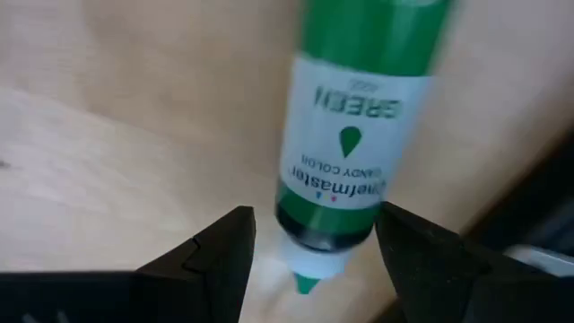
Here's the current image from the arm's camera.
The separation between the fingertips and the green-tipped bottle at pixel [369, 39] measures 0.065 m.
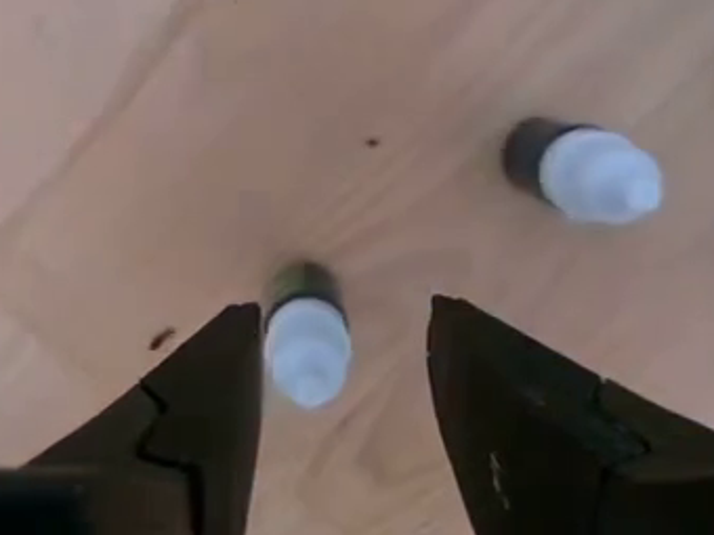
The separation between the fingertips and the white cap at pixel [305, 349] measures 0.021 m.
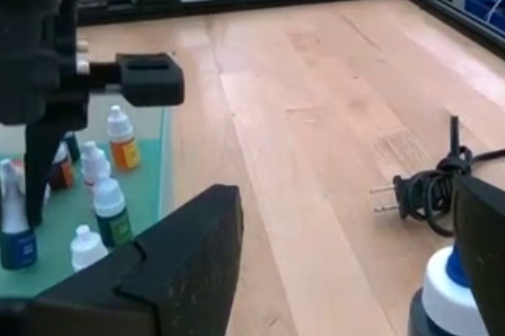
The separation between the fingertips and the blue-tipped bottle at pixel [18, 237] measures 0.247 m.
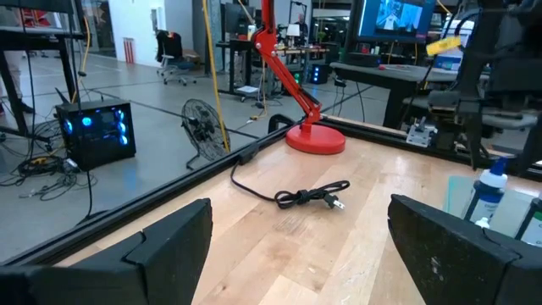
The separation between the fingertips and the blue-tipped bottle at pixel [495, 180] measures 0.346 m.
